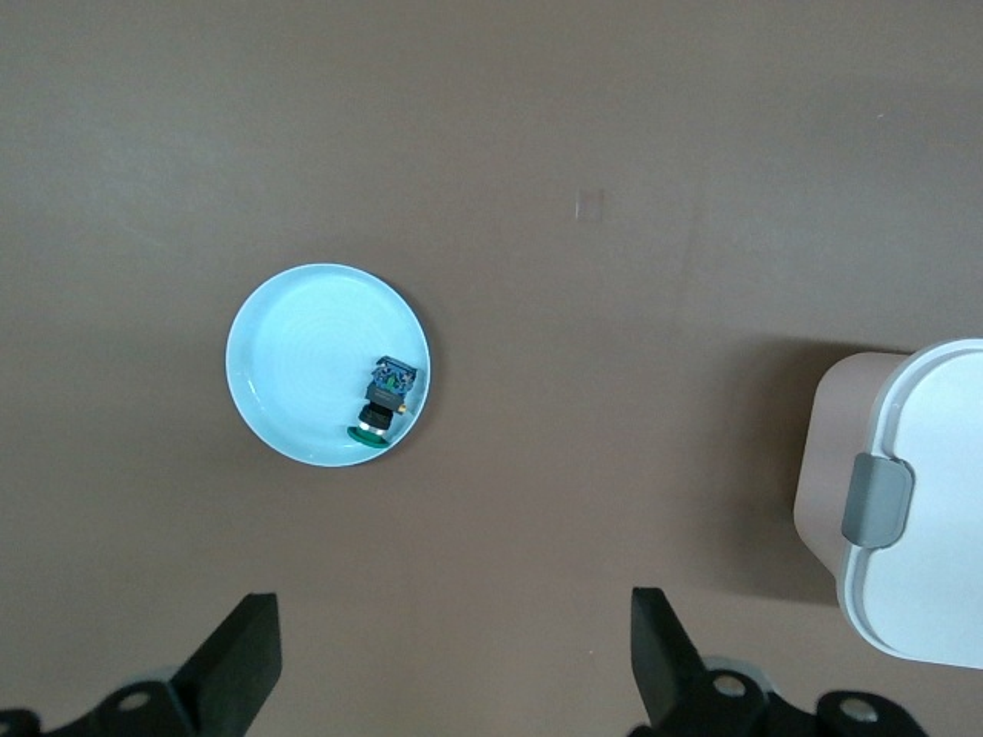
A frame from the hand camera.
Suppose the arm on whichever side of the frame is closer handles the box at (922, 508). Is that the left-side arm?
no
If the right half of the photo were blacked out, could you still see the part of the box at (922, 508)?
no
